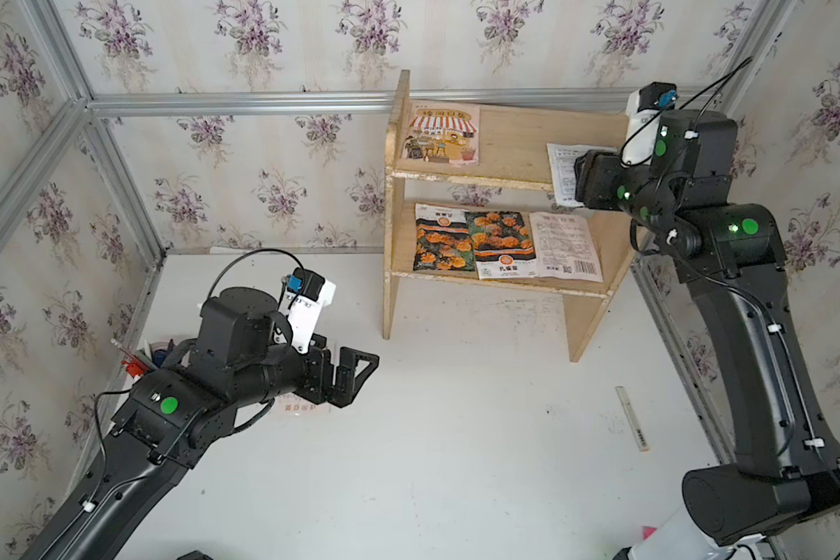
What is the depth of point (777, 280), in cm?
44.9
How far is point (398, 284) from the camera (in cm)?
116.7
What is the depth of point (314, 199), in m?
1.161
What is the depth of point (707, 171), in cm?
48.1
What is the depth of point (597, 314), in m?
0.912
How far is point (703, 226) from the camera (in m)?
0.456
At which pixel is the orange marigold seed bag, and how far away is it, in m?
(502, 243), 0.946 m
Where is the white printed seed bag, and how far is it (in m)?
(564, 248), 0.931 m
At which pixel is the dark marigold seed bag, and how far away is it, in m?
(445, 240), 0.942 m
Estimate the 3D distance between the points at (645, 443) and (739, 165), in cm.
55.3
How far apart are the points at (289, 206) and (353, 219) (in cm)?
15.1
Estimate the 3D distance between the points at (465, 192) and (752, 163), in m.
0.543
